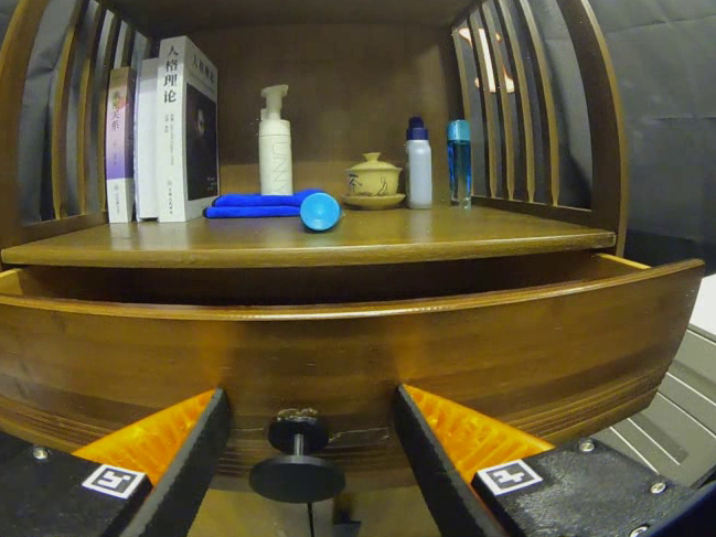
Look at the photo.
From the camera's point of view, which is nearer: the blue cylinder at [319, 211] or the white pump bottle at [276, 143]?
A: the white pump bottle
B: the blue cylinder
-> B
Please tell me the depth of the wooden drawer at [309, 348] as seen from the camera.
A: 14.4 centimetres
B: 26.1 centimetres
-> A
Can you tell if the blue bottle at [459, 162] is more than 90 centimetres away from the camera?
A: Yes
B: No
-> B
Is the countertop at [474, 239] more distant from the camera than 10 centimetres?
A: Yes
B: No
-> A
Give me the direct distance from the wooden drawer at [309, 348] to the lidded ceramic cup at [374, 180].
A: 17.9 centimetres
B: 35.1 centimetres
-> B
